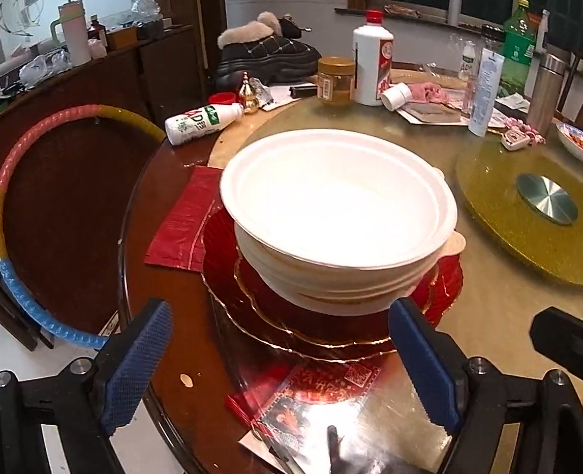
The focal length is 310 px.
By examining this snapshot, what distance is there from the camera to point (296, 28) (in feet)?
2.055

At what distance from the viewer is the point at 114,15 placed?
0.940m

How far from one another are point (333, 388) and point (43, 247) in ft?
3.467

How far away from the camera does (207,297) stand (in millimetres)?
293

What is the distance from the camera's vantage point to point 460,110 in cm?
57.4

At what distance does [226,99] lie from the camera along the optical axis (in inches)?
21.66

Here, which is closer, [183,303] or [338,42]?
[183,303]

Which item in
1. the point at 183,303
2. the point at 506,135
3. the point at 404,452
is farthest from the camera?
the point at 506,135

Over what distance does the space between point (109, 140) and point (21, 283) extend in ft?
2.014

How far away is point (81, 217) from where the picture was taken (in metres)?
0.955

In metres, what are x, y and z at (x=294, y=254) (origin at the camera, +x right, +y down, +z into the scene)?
(0.001, 0.008, 0.146)

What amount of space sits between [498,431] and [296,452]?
0.161 m

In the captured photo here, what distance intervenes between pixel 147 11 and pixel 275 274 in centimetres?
143.1

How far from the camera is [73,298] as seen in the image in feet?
3.138

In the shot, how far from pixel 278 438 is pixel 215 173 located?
1.131 feet

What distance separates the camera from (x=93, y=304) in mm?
1046

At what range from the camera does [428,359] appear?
3.18 inches

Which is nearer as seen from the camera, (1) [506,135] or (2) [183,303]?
(2) [183,303]

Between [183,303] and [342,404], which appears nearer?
[342,404]

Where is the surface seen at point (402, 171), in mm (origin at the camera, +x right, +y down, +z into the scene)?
(85, -49, 225)

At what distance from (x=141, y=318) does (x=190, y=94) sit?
1606 millimetres

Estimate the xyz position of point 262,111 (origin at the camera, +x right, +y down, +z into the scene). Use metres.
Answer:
(-0.058, -0.251, 0.594)

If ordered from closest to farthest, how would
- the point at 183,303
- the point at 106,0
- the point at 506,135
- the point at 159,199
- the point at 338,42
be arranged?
1. the point at 183,303
2. the point at 159,199
3. the point at 506,135
4. the point at 106,0
5. the point at 338,42
